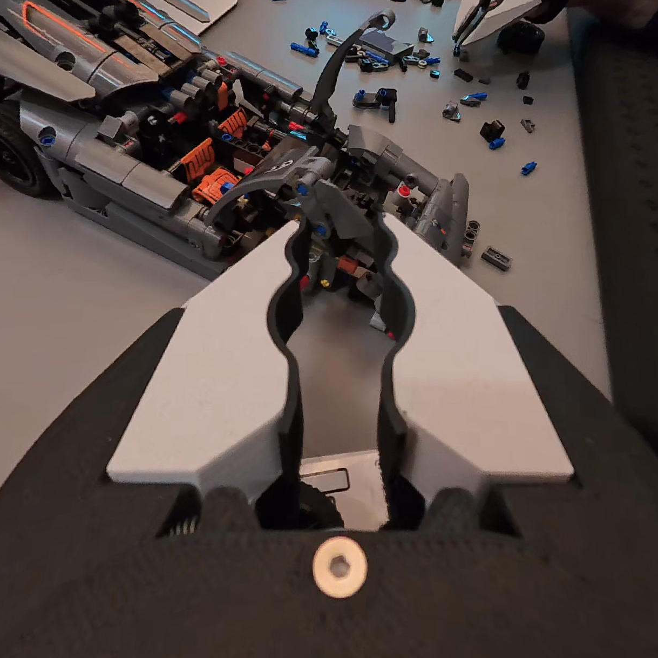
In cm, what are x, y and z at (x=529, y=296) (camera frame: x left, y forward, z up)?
(-11.1, 23.6, 2.0)

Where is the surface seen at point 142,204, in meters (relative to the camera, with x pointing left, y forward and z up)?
(0.081, 0.188, 0.056)

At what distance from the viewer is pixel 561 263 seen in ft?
0.82

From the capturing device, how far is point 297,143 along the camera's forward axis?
213 millimetres

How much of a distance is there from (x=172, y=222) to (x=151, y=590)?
0.16m

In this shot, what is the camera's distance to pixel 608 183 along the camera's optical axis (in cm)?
27.3

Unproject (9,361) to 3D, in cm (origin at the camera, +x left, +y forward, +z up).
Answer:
(12.9, 18.5, -1.1)

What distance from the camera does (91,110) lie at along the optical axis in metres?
0.19

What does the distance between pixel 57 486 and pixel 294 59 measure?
364 millimetres

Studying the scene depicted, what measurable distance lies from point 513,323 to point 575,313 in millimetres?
174

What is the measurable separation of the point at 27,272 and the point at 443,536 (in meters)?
0.22

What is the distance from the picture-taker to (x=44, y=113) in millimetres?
186

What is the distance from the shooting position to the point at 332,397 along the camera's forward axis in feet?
0.64

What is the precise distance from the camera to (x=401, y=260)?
107mm

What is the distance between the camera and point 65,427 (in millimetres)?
74

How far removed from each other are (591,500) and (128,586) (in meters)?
0.06

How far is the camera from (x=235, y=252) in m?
0.20
